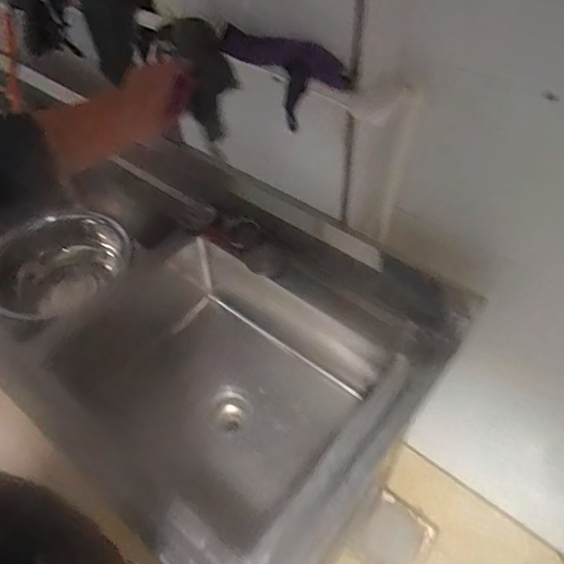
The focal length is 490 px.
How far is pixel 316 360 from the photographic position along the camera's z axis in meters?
1.076

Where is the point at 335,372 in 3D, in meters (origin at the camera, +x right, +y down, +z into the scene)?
(0.115, 0.194, 1.051)

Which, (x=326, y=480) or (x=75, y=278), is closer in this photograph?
(x=326, y=480)

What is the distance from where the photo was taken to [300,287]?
0.966m

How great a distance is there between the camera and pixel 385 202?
81.3cm

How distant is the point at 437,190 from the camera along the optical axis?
3.296 ft

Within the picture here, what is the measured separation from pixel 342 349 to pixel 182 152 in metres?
0.576

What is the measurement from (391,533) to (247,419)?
0.701 m

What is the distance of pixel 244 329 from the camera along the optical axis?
1151 millimetres

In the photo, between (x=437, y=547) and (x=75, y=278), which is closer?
(x=75, y=278)

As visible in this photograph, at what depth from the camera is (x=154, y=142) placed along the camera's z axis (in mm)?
1170

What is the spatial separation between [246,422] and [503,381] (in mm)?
680

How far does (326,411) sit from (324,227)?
38.4 centimetres

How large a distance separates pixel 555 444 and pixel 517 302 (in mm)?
424

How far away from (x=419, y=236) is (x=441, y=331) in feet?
1.108

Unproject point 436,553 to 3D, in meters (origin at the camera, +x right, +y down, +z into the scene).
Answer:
(0.433, 0.763, 1.375)

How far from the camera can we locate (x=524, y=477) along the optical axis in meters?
1.339

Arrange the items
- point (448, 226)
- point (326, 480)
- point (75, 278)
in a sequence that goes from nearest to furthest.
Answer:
point (326, 480)
point (448, 226)
point (75, 278)

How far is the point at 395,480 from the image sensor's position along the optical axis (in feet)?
4.947

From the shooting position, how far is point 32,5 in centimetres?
100.6

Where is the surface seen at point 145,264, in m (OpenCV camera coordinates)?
(-0.348, -0.044, 1.248)

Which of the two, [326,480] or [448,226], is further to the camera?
[448,226]

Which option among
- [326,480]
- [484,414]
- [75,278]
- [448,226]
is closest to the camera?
[326,480]
